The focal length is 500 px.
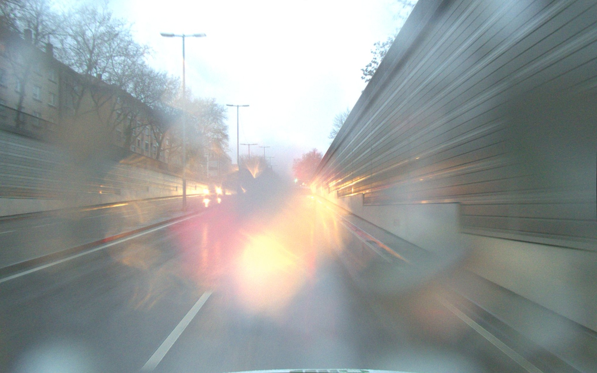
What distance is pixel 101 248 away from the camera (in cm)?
1183

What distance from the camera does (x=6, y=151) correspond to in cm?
2437

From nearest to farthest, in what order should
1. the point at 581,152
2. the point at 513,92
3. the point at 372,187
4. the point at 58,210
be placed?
1. the point at 581,152
2. the point at 513,92
3. the point at 372,187
4. the point at 58,210

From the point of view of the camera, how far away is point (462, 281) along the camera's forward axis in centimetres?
764

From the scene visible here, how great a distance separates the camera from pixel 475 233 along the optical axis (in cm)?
830

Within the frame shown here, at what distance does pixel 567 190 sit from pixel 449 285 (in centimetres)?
272

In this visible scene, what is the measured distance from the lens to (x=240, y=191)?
64229 mm

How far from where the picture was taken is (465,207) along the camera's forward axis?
8.82m

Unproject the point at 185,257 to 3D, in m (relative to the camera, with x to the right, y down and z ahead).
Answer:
(-2.58, 1.53, 10.97)

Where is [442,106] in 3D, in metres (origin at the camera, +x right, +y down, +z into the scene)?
(2.79, -1.46, 10.04)

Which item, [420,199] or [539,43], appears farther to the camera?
[420,199]

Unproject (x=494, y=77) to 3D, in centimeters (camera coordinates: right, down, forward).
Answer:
(283, -150, 744)

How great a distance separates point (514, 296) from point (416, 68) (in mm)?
6834

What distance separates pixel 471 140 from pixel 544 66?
2.46 m

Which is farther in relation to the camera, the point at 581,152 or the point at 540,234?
the point at 540,234

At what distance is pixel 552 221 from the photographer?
5850mm

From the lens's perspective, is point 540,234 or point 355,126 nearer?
point 540,234

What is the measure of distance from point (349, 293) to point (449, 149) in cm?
374

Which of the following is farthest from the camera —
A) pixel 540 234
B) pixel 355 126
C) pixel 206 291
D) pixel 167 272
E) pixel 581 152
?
pixel 355 126

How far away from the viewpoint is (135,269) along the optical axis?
9097mm

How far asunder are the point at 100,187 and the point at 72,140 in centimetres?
489

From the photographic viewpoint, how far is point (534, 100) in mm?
6273

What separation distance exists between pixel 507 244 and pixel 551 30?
2733 mm
